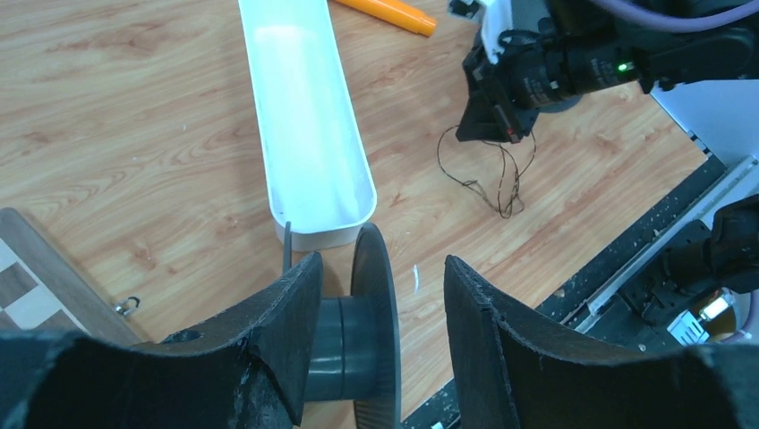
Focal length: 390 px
Relative to my fingers, the chessboard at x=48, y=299 is on my left.
The fingertips would draw level with the white tray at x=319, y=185 after a forward move of 240 millimeters.
To grasp the white tray, the jaws have to slide left.
